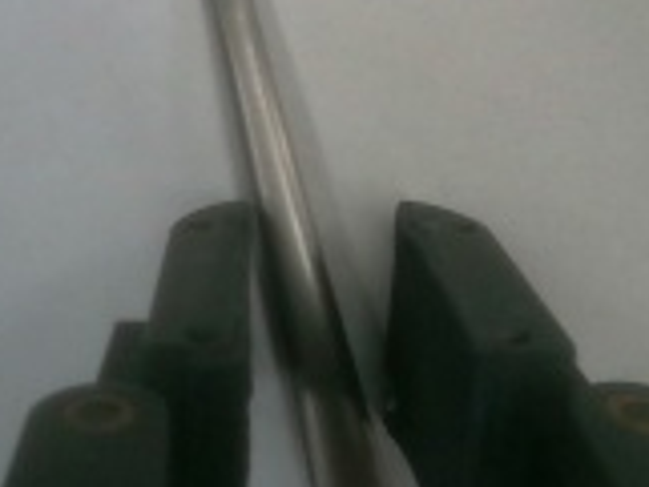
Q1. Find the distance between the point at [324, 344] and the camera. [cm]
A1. 9.5 cm

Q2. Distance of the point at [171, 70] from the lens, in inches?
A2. 4.4 in

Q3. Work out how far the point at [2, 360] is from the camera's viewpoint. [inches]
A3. 4.4 in

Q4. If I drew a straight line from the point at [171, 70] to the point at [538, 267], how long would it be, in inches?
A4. 2.1 in

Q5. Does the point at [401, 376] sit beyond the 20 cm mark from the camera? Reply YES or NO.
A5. NO

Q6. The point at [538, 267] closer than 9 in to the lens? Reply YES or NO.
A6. YES

